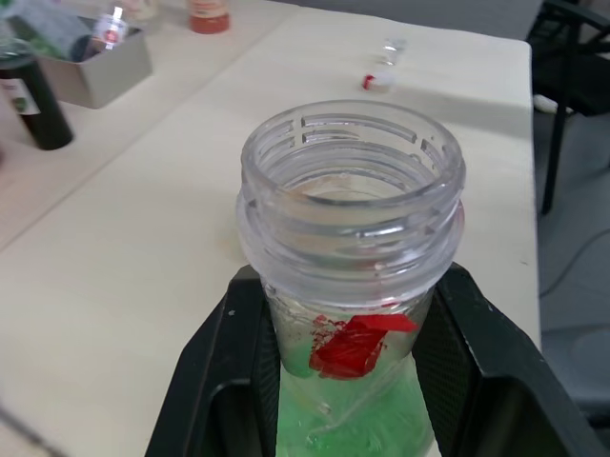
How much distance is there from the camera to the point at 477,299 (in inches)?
2.66

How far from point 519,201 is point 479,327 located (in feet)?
1.083

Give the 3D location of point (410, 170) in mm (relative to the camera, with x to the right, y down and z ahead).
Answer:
(21, -11, 74)

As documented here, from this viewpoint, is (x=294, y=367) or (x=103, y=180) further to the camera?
(x=103, y=180)

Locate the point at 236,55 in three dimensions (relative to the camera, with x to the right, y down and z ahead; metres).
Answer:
(-0.097, -0.248, 0.536)

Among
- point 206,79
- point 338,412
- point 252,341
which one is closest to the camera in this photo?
point 252,341

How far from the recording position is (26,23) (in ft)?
1.467

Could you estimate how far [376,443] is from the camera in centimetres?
8.6

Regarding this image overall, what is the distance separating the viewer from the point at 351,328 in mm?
64

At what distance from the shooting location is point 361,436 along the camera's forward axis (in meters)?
0.085

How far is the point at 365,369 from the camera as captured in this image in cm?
7.1

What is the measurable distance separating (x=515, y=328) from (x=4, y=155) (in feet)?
1.548

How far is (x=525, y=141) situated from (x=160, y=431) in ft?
1.501

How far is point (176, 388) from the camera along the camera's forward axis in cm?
5.9

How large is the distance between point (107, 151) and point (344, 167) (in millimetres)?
378

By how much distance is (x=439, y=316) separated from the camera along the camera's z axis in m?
0.067

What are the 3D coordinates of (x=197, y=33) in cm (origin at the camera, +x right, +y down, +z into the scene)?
(-16.8, -30.6, 58.3)

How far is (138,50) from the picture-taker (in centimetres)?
46.0

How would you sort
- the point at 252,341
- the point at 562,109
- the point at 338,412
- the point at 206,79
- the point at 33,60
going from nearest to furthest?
the point at 252,341 < the point at 338,412 < the point at 33,60 < the point at 206,79 < the point at 562,109

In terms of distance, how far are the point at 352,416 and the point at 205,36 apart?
62.3 cm

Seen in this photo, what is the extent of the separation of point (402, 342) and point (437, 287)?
1.2 cm

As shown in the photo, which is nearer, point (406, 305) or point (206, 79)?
point (406, 305)

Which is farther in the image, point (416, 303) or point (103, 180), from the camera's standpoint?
point (103, 180)
